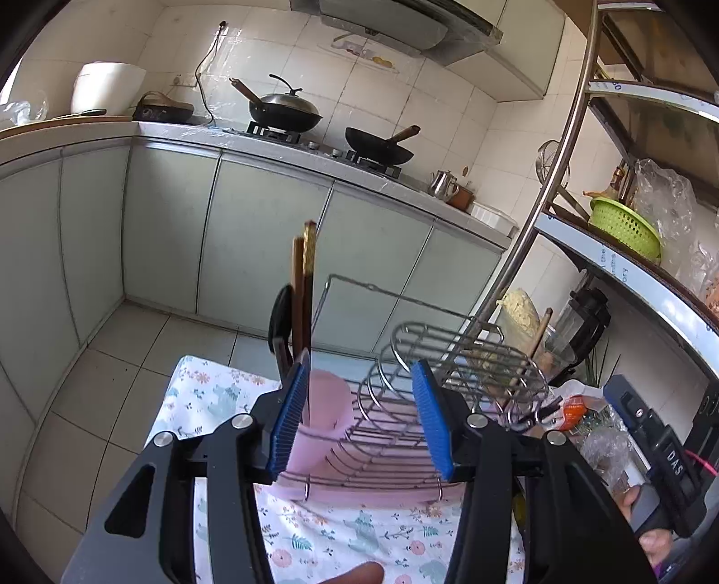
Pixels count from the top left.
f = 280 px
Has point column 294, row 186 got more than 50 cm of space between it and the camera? Yes
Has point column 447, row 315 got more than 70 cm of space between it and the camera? Yes
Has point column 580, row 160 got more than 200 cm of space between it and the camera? No
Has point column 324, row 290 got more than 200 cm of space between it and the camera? No
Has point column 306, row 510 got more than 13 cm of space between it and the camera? Yes
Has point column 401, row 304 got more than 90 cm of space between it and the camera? Yes
